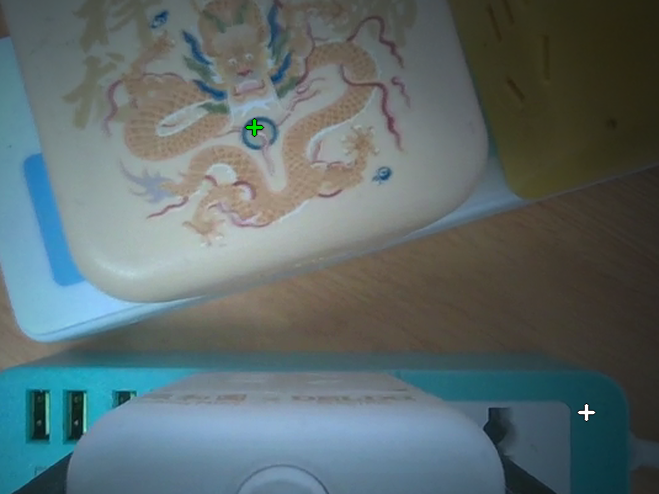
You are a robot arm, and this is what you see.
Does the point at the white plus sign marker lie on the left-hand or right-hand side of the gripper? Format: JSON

{"result": "right"}

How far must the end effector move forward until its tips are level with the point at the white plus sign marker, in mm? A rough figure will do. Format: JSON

{"result_mm": 20}

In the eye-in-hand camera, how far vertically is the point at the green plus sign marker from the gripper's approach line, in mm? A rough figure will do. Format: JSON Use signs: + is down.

{"down_mm": -63}

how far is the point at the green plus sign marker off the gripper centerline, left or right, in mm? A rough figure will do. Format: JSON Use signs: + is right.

{"right_mm": -5}

